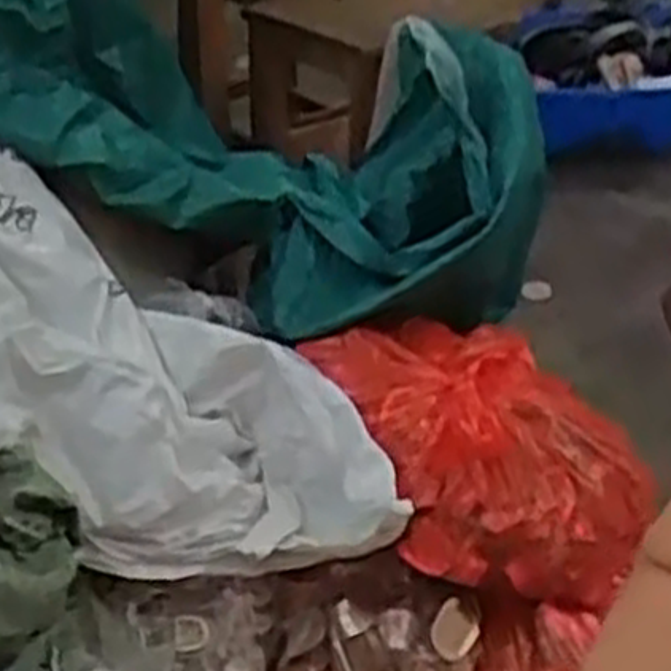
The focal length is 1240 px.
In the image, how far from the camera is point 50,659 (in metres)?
0.95

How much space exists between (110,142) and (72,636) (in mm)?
562

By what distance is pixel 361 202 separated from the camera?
140.7 cm

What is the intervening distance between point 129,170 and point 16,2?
199 millimetres

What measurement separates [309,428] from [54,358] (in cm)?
24.2

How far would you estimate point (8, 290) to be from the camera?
1129 millimetres

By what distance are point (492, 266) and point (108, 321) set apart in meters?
0.42

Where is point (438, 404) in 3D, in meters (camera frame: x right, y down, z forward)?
(0.096, 0.067, 1.180)

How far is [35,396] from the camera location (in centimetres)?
100.4

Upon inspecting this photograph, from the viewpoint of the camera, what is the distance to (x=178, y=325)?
4.017ft

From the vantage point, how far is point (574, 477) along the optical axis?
46.61 inches

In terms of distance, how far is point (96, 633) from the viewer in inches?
40.35

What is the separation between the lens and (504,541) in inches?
44.42

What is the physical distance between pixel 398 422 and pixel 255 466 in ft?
0.46

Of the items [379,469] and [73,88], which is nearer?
[379,469]

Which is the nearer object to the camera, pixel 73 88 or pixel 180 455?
pixel 180 455

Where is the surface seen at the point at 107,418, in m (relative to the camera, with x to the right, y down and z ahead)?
(-0.192, 0.070, 1.036)

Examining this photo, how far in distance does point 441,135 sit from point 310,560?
613 mm

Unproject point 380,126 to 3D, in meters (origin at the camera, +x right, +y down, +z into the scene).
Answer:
(0.051, -0.244, 1.533)

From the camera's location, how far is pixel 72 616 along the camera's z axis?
1007mm
